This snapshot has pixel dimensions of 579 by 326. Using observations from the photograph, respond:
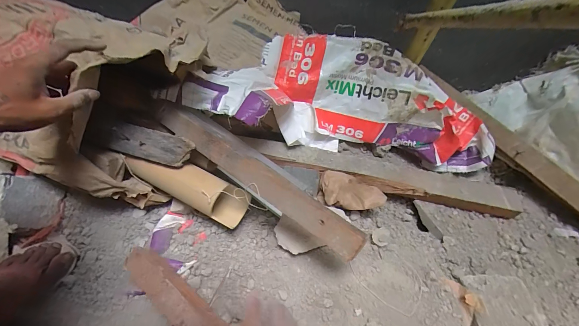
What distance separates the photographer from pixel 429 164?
0.65 metres

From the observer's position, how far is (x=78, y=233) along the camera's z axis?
519 millimetres

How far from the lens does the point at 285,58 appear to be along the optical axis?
63.5 cm

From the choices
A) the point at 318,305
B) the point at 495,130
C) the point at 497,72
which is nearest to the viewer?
the point at 318,305

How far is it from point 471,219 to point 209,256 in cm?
54.1

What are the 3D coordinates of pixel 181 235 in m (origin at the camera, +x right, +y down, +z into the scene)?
(-0.203, 0.135, 0.511)

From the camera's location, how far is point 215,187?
473 millimetres

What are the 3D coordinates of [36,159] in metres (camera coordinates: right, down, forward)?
(-0.426, -0.006, 0.458)

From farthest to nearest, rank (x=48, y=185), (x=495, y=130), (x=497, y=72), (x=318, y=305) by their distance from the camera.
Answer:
1. (x=497, y=72)
2. (x=495, y=130)
3. (x=48, y=185)
4. (x=318, y=305)

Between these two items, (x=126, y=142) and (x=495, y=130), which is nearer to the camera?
(x=126, y=142)

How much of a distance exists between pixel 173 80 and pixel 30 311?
449 millimetres

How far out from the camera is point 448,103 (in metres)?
0.65

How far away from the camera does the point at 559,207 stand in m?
0.59

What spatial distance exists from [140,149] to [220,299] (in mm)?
290

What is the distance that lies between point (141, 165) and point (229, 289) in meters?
0.27

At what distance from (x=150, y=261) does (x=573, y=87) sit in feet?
2.94

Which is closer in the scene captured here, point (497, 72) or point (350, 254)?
point (350, 254)

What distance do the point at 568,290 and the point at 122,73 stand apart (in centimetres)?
90.4

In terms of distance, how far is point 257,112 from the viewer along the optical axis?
1.528 ft

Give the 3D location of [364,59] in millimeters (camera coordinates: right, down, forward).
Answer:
(176, -242, 636)

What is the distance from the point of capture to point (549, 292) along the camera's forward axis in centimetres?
49.3

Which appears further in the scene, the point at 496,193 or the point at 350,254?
the point at 496,193

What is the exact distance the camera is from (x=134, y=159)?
0.48 meters
